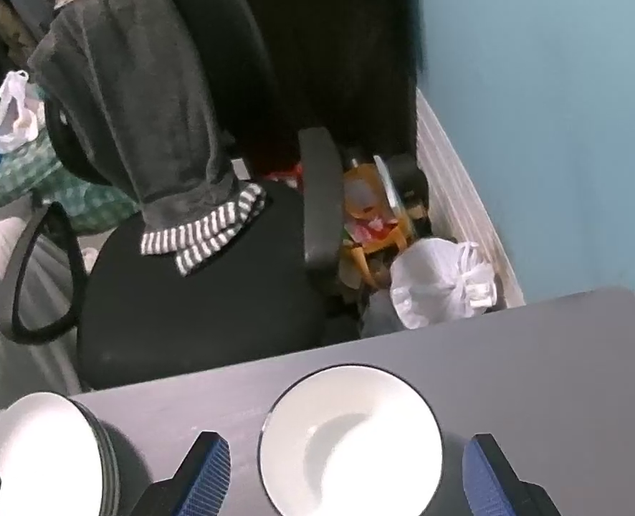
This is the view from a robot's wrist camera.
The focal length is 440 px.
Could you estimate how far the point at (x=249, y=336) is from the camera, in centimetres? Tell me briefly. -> Approximately 64.3 centimetres.
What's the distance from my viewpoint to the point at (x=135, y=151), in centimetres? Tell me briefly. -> About 74.1 centimetres from the camera.
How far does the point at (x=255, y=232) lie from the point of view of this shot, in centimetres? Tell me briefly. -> It's 75.2 centimetres away.
